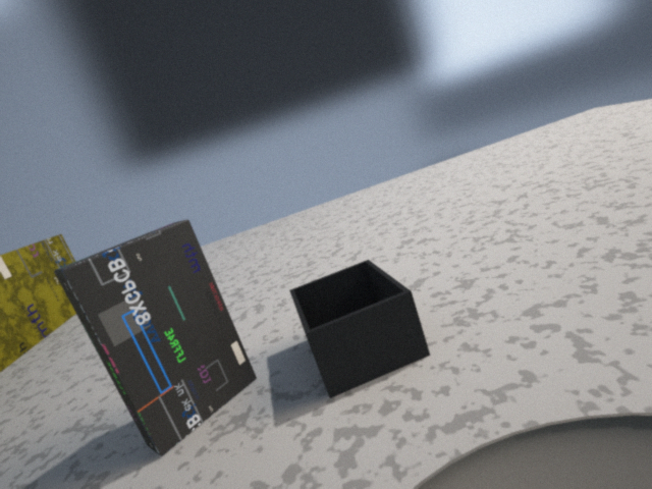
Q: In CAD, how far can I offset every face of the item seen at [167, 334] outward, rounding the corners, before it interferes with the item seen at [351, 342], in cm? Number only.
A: 4.0
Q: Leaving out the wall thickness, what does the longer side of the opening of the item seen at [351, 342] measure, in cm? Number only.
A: 7.1
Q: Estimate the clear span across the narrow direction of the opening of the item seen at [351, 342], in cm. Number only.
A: 5.5
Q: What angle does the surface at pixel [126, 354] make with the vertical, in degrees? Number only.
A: 0
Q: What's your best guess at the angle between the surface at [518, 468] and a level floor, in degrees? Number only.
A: 30
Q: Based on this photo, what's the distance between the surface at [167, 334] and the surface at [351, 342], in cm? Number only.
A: 10.2
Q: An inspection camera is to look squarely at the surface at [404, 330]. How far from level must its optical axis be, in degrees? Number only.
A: 0
